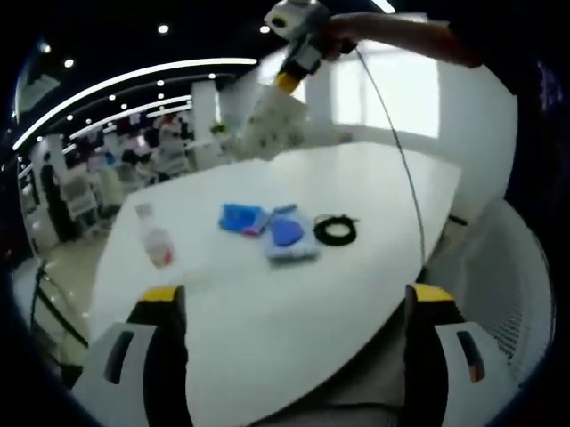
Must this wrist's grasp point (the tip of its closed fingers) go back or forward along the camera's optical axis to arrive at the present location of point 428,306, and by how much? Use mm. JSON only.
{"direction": "back", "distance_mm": 57}

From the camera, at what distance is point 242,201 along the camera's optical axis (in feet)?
2.111

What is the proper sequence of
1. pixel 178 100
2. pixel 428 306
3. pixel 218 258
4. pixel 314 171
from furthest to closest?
pixel 178 100
pixel 314 171
pixel 218 258
pixel 428 306

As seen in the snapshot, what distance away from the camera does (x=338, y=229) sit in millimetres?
466

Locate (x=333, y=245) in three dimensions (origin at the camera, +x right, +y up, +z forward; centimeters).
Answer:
(9.0, -8.3, 41.1)

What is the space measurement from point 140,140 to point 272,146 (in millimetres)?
3354

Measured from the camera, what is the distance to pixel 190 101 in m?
4.483

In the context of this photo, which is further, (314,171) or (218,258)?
(314,171)

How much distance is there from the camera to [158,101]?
396.0cm

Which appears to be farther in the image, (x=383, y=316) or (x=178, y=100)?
(x=178, y=100)

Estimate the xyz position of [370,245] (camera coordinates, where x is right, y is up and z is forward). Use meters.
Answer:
(0.175, -0.085, 0.402)

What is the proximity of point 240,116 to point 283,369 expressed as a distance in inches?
236.95

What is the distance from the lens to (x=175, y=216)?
0.561 m

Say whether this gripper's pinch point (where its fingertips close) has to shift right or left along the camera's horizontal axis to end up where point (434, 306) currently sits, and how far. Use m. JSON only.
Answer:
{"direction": "right", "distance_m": 0.074}

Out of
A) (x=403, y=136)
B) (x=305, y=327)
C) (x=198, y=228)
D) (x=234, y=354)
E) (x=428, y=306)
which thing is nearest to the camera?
(x=428, y=306)

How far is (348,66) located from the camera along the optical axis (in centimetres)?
223.7

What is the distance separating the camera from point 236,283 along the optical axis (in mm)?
320

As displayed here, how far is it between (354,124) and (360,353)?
2.952 m

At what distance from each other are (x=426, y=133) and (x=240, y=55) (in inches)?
182.26

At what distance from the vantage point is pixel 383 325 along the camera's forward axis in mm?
224

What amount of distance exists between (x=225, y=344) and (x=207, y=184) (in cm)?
77.9

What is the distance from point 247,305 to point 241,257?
128 millimetres

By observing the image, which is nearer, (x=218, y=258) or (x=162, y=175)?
(x=218, y=258)

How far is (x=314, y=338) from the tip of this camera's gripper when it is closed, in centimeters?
16.6

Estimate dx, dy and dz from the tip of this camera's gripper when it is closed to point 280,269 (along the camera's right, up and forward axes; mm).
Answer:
(-21, -68, 229)

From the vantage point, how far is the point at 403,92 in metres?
1.805

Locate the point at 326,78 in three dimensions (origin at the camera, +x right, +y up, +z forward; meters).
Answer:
(0.564, 2.195, 2.630)
